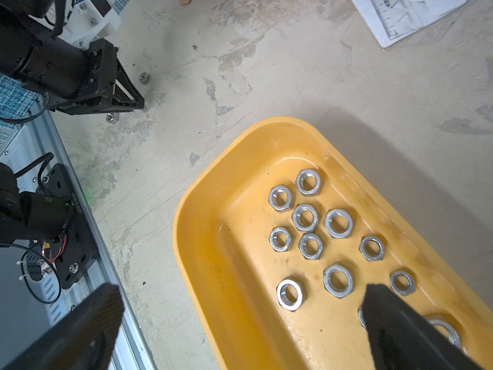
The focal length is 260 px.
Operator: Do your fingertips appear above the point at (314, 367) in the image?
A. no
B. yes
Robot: B. yes
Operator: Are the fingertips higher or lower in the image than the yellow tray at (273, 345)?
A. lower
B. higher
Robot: B. higher
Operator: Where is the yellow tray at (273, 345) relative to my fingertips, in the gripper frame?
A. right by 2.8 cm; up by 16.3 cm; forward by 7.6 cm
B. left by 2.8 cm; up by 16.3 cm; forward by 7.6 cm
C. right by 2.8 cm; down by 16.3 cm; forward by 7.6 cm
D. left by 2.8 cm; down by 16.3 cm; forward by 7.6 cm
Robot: C. right by 2.8 cm; down by 16.3 cm; forward by 7.6 cm
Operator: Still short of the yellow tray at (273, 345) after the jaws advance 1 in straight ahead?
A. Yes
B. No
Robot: A. Yes
